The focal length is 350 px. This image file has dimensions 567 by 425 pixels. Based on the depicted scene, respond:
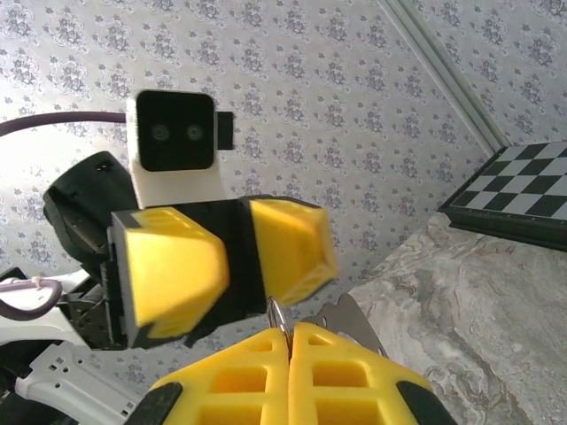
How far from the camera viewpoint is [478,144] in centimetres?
78.1

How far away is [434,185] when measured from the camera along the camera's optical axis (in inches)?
30.80

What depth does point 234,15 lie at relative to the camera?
0.685 m

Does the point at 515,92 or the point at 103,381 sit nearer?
the point at 103,381

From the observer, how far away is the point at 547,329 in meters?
0.368

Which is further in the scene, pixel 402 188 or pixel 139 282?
pixel 402 188

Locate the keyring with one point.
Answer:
(276, 314)

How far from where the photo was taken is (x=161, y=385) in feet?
0.210

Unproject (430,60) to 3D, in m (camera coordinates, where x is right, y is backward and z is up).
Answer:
(0.309, -0.728, 0.323)

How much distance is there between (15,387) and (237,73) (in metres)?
0.613

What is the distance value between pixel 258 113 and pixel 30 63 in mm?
441

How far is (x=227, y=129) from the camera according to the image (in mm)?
201

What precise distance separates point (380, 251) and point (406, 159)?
21.4 centimetres

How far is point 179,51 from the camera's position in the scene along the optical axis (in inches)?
26.84

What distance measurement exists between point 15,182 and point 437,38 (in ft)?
2.933

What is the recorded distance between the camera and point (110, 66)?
0.670 meters

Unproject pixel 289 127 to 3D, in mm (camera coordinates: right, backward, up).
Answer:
(10, -726, 178)
